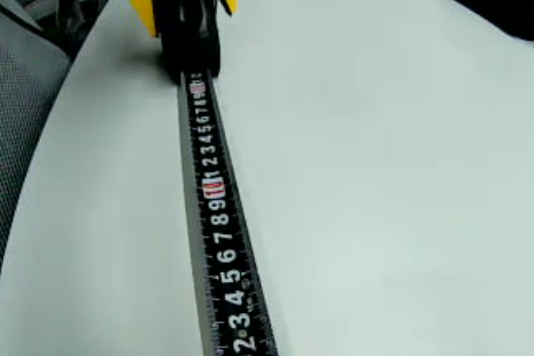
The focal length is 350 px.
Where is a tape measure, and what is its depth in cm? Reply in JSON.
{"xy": [235, 314], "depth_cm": 13.5}
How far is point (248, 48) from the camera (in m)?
0.29
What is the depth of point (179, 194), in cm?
19.0
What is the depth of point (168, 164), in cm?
20.5
